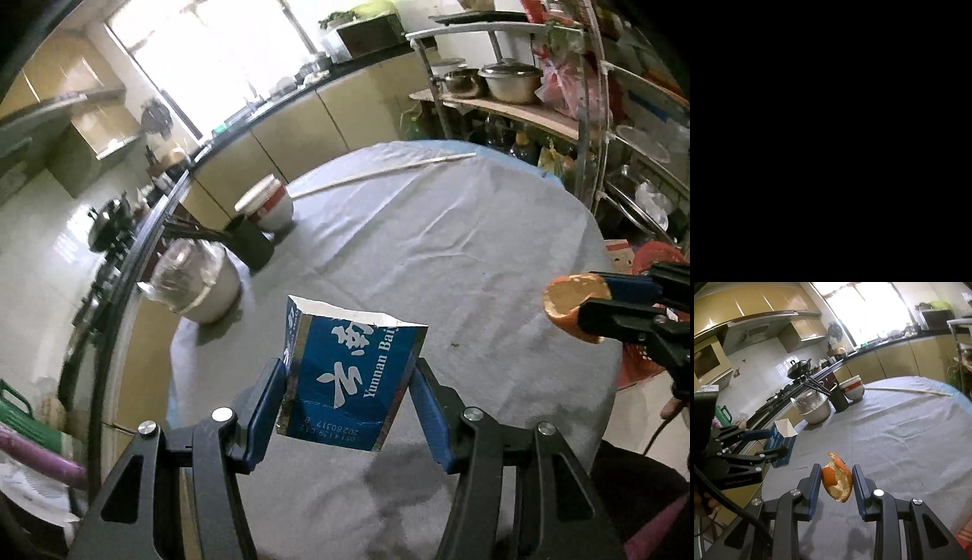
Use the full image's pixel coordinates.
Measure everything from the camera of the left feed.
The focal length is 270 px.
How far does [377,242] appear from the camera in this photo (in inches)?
16.89

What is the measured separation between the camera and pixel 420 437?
0.244m

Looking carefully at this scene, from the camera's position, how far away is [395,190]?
49.2 cm

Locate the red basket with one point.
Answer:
(637, 364)

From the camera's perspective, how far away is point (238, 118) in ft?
4.563

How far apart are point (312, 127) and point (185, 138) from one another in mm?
1058

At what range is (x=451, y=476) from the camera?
0.671 feet

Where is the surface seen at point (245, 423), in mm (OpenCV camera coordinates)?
(-32, 42, 75)

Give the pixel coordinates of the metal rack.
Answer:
[582, 108]

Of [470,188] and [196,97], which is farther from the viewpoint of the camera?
[196,97]

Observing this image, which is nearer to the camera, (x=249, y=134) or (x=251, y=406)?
(x=251, y=406)

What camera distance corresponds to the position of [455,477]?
0.662 ft

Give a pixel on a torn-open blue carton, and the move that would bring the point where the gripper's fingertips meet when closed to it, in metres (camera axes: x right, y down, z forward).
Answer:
(348, 371), offset (0.003, -0.001, -0.016)

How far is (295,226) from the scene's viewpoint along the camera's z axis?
0.570m

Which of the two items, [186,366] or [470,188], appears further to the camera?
[186,366]

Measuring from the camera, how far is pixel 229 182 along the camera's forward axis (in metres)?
1.362

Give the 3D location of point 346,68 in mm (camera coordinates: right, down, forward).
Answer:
(16, -1321, 1109)

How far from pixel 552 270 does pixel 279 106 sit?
4.866ft

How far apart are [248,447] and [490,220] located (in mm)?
416

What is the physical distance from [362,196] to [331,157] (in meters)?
1.106
